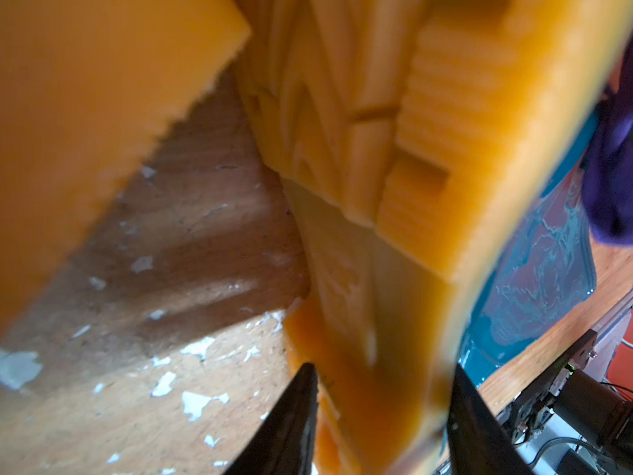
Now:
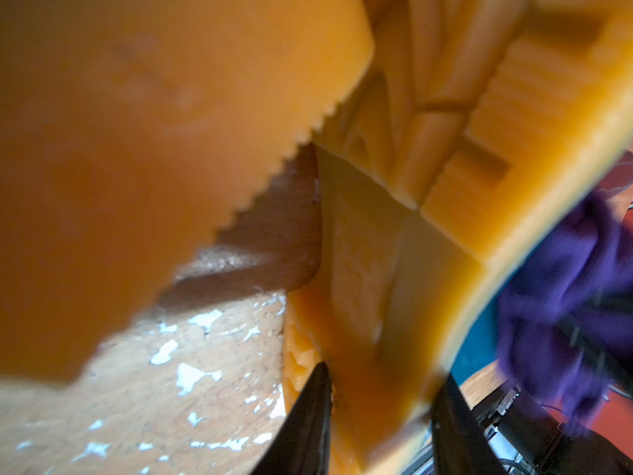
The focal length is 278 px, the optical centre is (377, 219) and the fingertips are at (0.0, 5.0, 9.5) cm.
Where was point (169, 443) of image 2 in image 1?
[191, 466]
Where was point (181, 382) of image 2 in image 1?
[188, 409]
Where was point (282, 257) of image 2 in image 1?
[266, 274]
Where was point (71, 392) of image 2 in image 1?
[80, 433]
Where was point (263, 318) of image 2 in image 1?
[260, 337]
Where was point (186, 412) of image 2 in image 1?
[201, 436]
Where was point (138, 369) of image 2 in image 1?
[141, 403]
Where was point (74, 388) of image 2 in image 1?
[83, 429]
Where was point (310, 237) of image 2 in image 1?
[292, 250]
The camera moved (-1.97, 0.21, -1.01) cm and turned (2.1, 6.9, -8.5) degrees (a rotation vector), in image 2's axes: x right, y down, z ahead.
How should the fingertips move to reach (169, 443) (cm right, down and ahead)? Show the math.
In image 1: (191, 466)
Lens distortion: small
With the camera's turn undone = (191, 466) rotated by (-2.1, -6.9, 8.5) degrees = (88, 475)
Disparity in x = 88 - 169 = -81 px
Pixels from centre = 88 - 377 = -289 px
Depth = (focal length × move right - pixels from centre × move ahead) / disparity = (278 × (-1.97) - (-289) × (-1.01)) / (-81) = (-547.66 - 291.89) / (-81) = -839.55 / (-81) = 10.4 cm
Right of the camera ≈ -7.8 cm
Down from the camera ≈ 7.9 cm
Offset = (right, down, depth) - fingertips = (-7.8, 7.9, 10.4) - (0.0, 5.0, 9.5) = (-7.8, 2.9, 0.9) cm
Is that point where the fingertips would close? no
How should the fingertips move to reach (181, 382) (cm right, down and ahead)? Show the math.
In image 1: (188, 409)
Lens distortion: small
With the camera's turn undone = (188, 409) rotated by (-2.1, -6.9, 8.5) degrees = (97, 409)
Disparity in x = 97 - 181 = -84 px
Pixels from centre = 97 - 377 = -280 px
Depth = (focal length × move right - pixels from centre × move ahead) / disparity = (278 × (-1.97) - (-280) × (-1.01)) / (-84) = (-547.66 - 282.8) / (-84) = -830.46 / (-84) = 9.9 cm
Right of the camera ≈ -7.0 cm
Down from the camera ≈ 5.5 cm
Offset = (right, down, depth) - fingertips = (-7.0, 5.5, 9.9) - (0.0, 5.0, 9.5) = (-7.0, 0.5, 0.4) cm
Is that point where the fingertips would close? no
